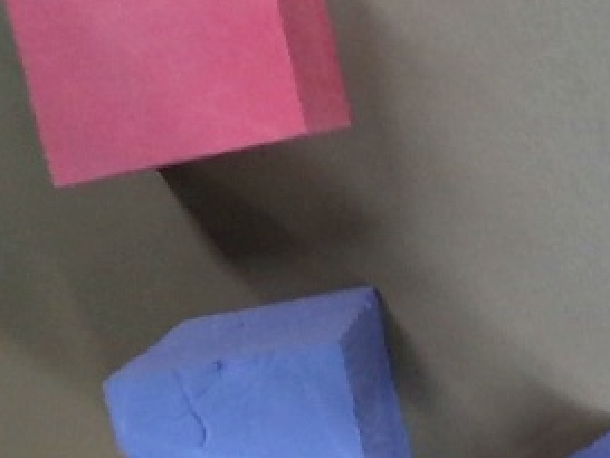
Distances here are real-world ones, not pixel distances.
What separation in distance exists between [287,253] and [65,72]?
3.30 inches

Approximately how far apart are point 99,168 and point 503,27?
0.112m

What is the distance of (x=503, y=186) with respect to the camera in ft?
0.790

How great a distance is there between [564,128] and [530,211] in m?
0.025

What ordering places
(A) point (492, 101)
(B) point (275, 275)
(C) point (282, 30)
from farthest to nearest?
(B) point (275, 275)
(A) point (492, 101)
(C) point (282, 30)

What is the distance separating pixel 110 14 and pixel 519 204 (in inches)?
4.59

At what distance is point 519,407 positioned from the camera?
9.83 inches

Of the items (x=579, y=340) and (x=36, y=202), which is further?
(x=36, y=202)

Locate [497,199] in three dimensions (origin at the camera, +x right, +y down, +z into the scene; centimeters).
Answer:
(5.4, -0.8, 24.2)

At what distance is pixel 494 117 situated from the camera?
0.239 metres

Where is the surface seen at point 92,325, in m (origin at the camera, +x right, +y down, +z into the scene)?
(-0.063, 0.030, 0.273)

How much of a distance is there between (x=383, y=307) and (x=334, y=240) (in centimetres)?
2.4

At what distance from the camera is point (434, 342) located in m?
0.252

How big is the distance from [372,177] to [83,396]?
113 mm

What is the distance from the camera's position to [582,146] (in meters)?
0.235

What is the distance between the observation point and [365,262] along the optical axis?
25.3 cm

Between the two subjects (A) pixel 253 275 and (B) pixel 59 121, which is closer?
(B) pixel 59 121

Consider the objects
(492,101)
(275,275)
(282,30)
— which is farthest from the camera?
(275,275)

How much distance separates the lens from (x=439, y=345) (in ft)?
0.826

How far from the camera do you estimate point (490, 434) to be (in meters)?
0.253

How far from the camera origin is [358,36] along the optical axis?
0.243m

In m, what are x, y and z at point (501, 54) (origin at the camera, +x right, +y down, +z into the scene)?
(0.054, -0.048, 0.236)

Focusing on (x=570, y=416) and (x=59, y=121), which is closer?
(x=59, y=121)
